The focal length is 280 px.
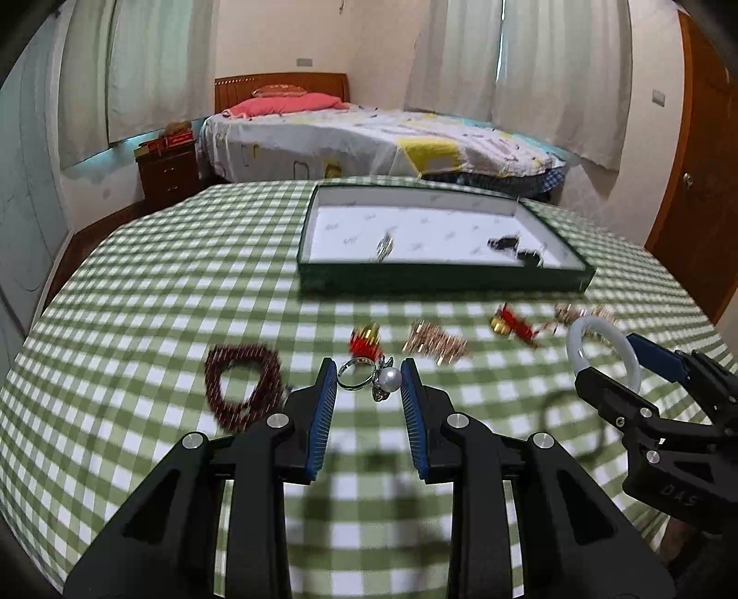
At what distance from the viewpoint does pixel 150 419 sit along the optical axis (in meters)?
0.14

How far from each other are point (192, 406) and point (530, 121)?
6.447 feet

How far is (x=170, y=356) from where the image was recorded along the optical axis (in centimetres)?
18.0

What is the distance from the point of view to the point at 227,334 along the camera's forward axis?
0.672 feet

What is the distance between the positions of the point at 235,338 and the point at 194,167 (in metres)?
2.06

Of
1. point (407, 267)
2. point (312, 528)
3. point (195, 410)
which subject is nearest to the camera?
point (312, 528)

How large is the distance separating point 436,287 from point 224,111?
90.68 inches

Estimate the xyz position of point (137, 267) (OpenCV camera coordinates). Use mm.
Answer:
(-293, -38, 270)

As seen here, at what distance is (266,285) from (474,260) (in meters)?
0.23

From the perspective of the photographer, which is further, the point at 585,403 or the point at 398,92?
the point at 398,92

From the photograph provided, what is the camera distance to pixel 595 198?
4.090ft

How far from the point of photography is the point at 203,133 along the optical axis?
1642mm

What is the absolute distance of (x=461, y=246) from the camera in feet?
1.08

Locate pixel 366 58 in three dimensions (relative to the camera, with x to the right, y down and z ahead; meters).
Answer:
(-0.028, -2.296, 2.013)

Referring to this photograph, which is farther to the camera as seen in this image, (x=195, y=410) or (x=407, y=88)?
(x=407, y=88)

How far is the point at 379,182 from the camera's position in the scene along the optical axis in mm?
520

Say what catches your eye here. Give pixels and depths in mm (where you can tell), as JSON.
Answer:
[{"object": "red knot charm", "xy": [512, 323], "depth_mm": 222}, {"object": "bangle", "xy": [577, 355]}, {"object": "silver pearl ring", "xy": [375, 377]}, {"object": "red-and-gold charm", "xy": [365, 339], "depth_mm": 201}, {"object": "green jewelry tray", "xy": [443, 277], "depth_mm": 245}]

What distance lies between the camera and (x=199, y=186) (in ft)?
5.65
